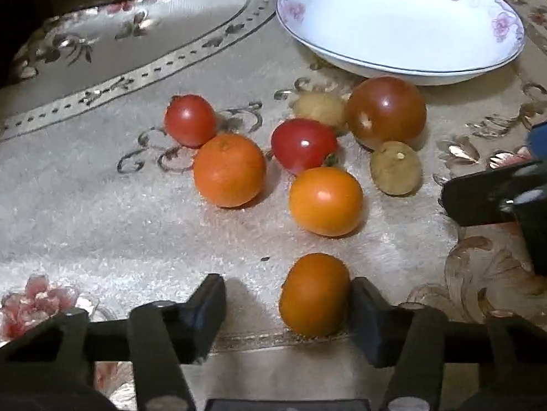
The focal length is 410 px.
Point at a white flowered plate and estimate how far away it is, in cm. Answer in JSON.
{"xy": [426, 25], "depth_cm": 29.5}
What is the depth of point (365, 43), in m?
0.279
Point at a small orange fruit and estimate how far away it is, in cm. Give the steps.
Location: (315, 290)
Opposite edges: (305, 336), (323, 253)
Size in pixels = √((323 − 305)² + (336 − 253)²) = 85 px
True size ≈ 3.1 cm
Depth = focal length × true size ÷ size in pixels = 410 × 3.1 ÷ 85 = 15.0 cm
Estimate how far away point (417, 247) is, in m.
0.178
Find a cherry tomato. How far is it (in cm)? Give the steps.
Location: (303, 145)
Opposite edges: (273, 153), (335, 133)
Size in pixels = √((335 − 273)² + (153 − 133)²) = 65 px
True size ≈ 3.2 cm
Depth = focal length × true size ÷ size in pixels = 410 × 3.2 ÷ 65 = 20.2 cm
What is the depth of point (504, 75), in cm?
26.0
